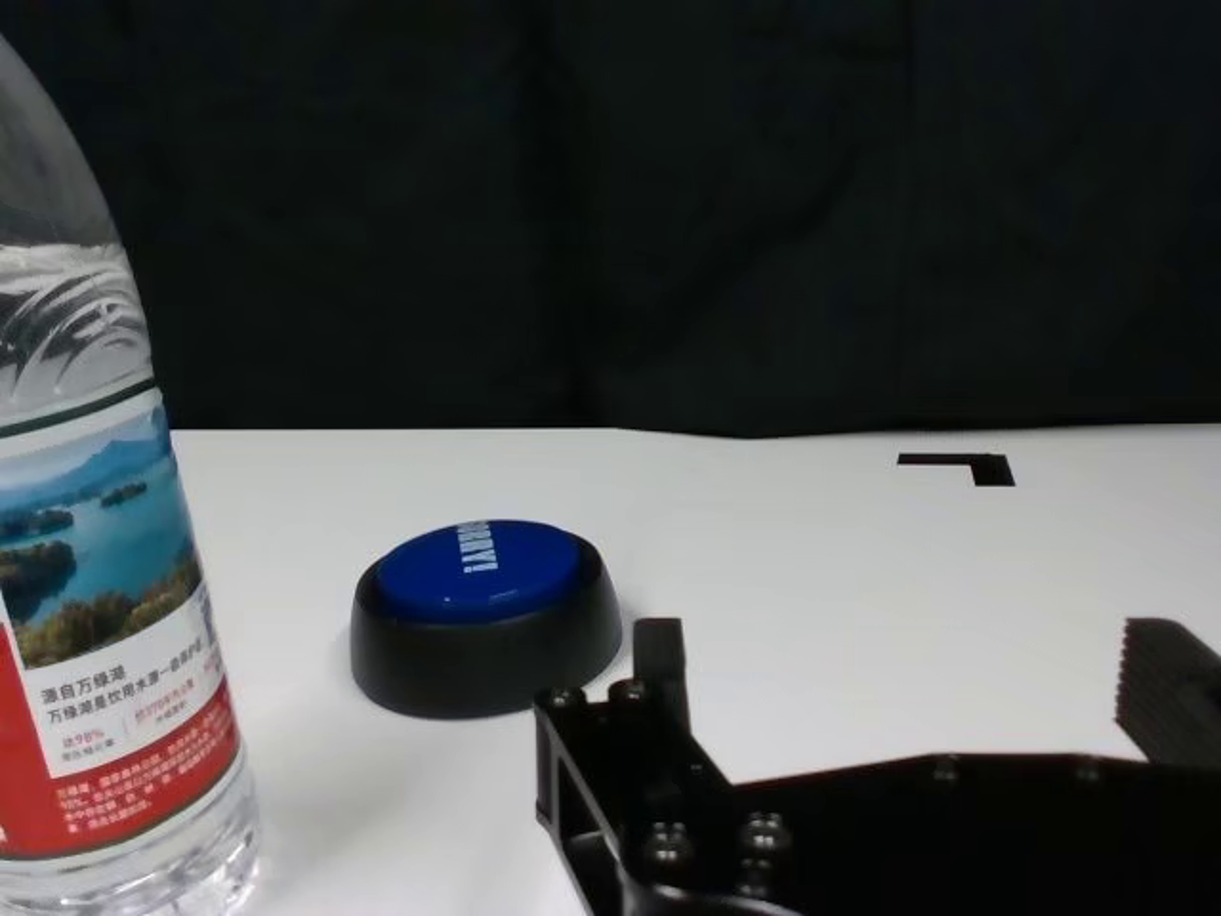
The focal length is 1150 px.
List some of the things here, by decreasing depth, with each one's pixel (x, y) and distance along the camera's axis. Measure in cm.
1. blue push button: [475, 571]; 35.1 cm
2. clear plastic water bottle: [126, 783]; 23.9 cm

